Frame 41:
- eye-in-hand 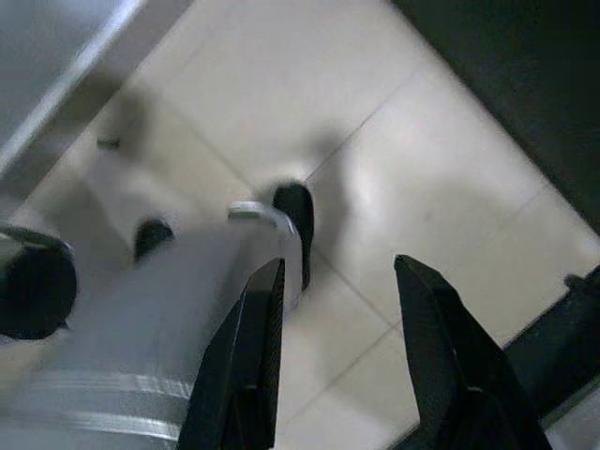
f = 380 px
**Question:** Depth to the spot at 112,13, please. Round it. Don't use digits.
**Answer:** twenty-one inches

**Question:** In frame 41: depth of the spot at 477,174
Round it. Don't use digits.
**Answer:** twenty-three inches

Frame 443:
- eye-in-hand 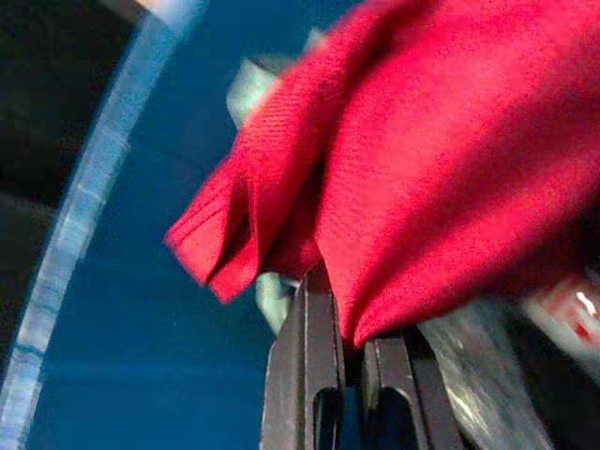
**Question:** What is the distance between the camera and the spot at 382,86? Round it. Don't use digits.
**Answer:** three inches

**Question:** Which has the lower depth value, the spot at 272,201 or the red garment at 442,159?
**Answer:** the red garment at 442,159

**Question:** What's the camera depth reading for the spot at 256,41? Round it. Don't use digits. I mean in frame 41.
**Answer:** twenty-three inches

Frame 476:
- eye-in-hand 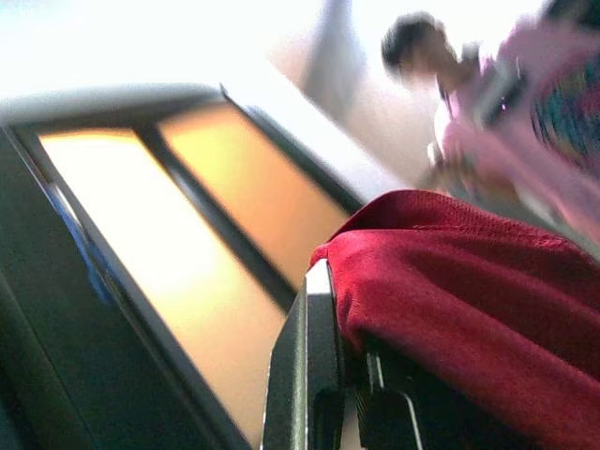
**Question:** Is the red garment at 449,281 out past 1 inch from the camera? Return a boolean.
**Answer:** true

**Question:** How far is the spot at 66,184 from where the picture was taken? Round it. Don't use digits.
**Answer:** thirty-seven inches

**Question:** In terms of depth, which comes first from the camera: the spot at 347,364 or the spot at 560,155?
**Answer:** the spot at 347,364

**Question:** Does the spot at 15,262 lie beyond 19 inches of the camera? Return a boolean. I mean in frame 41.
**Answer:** false

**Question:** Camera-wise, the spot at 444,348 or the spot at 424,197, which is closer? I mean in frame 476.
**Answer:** the spot at 444,348

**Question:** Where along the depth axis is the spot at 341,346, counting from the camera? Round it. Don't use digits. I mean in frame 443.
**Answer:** three inches

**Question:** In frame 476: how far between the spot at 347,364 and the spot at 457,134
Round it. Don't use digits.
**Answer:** forty-three inches

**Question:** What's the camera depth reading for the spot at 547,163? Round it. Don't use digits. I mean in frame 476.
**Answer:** thirty-eight inches

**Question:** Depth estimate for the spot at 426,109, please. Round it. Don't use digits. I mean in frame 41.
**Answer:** twenty-three inches

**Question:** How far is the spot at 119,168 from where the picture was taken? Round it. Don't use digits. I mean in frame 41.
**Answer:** twenty-five inches

